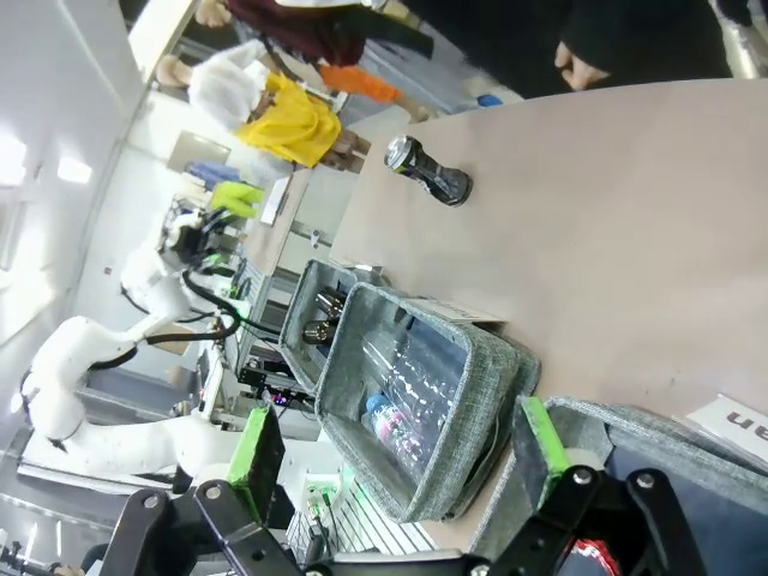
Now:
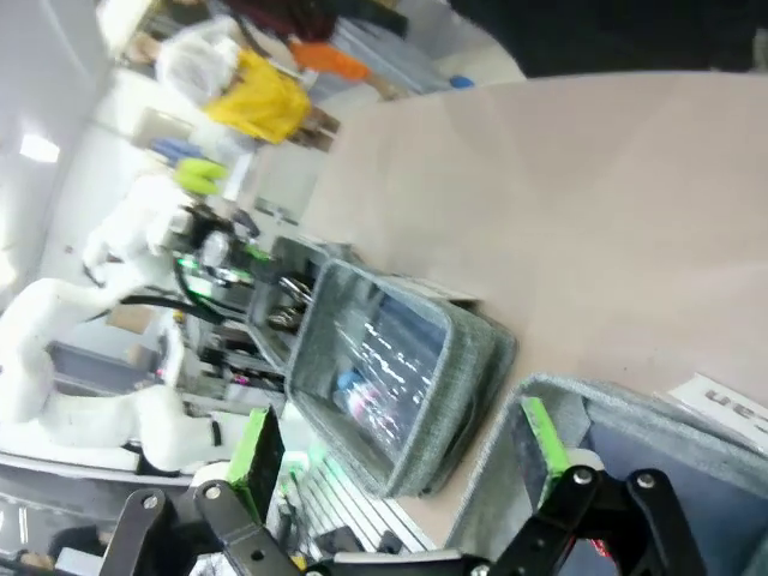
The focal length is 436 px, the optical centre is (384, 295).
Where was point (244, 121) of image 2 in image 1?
[277, 145]
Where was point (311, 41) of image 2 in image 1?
[339, 64]
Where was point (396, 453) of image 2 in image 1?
[419, 476]
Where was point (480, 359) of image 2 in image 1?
[502, 382]
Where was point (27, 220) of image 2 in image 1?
[64, 241]
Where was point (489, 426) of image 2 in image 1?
[509, 452]
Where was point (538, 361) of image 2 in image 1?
[560, 385]
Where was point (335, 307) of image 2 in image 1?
[363, 330]
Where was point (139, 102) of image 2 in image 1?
[175, 126]
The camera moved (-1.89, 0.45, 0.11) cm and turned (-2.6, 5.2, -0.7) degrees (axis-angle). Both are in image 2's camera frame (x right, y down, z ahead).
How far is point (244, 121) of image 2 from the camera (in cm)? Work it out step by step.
In image 1: (277, 145)
Lens distortion: too large to triangulate
Estimated depth ≈ 225.5 cm
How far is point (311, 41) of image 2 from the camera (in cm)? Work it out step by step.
In image 1: (339, 64)
Lens distortion: too large to triangulate
Estimated depth ≈ 177.1 cm
